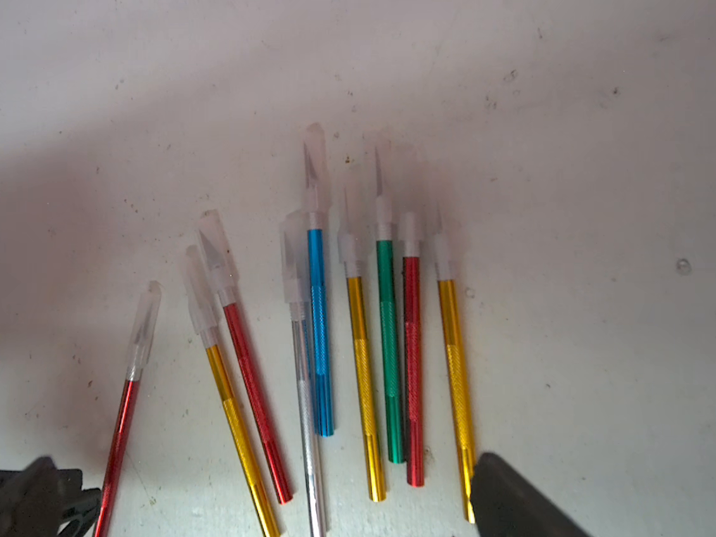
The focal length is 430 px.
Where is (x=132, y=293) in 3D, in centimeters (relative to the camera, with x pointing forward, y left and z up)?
(24.4, 14.1, -1.5)

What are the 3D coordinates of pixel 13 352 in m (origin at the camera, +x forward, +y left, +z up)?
(0.255, 0.236, -0.055)

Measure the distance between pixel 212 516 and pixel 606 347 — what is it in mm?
203

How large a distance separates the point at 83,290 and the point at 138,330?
0.169 feet

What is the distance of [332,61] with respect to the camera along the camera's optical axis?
234 millimetres

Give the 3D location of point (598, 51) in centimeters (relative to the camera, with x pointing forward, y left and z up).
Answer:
(21.4, -10.6, 9.3)

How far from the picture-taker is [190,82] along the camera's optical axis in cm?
24.9

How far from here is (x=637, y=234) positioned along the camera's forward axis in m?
0.206

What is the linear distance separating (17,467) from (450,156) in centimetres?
31.8

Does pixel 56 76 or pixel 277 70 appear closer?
pixel 277 70

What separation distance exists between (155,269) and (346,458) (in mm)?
147

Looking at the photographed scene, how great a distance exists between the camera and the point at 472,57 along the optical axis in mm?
223

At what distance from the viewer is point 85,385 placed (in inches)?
9.60

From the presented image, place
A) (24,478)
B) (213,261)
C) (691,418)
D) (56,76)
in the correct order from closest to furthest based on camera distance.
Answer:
(24,478) → (691,418) → (213,261) → (56,76)

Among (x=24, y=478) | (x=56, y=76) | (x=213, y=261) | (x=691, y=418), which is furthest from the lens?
(x=56, y=76)

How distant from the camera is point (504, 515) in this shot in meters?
0.100

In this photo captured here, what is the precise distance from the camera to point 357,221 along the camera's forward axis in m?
0.221

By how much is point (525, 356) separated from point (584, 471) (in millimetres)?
45

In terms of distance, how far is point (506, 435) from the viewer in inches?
8.16

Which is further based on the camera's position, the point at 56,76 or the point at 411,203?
the point at 56,76

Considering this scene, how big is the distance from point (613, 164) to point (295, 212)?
0.476 feet

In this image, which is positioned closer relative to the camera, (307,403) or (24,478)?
(24,478)

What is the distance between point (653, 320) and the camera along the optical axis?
203 millimetres
